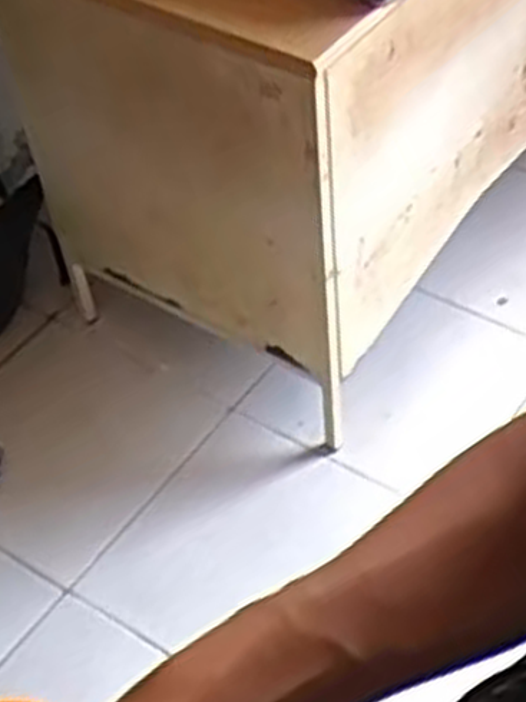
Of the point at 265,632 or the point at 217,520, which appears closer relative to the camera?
the point at 265,632

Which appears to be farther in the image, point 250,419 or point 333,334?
point 250,419

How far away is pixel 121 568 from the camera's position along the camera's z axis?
1.645 m

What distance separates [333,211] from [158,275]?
0.450m

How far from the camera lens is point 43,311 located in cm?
194.6

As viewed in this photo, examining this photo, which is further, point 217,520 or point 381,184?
point 217,520

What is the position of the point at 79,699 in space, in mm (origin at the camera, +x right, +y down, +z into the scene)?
(-242, 463, 1497)

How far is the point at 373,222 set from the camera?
152.4 cm

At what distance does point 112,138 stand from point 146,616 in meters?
0.678

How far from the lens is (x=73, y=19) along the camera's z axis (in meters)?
1.402

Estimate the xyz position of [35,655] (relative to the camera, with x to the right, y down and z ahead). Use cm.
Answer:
(-31.1, 41.7, 154.7)

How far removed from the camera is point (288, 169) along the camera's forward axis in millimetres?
1351

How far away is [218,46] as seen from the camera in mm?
1295

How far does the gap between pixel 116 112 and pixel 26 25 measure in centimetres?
15.9

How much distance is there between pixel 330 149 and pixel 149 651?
2.433 feet

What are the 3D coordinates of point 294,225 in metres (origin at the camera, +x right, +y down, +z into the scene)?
(0.041, -0.160, 1.419)

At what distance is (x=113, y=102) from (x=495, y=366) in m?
0.764

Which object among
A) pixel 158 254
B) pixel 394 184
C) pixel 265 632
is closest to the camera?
pixel 265 632

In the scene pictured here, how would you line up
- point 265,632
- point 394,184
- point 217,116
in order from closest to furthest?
point 265,632
point 217,116
point 394,184

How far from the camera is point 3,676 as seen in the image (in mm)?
1530

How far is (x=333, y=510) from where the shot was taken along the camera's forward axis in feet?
5.619

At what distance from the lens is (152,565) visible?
5.405 ft
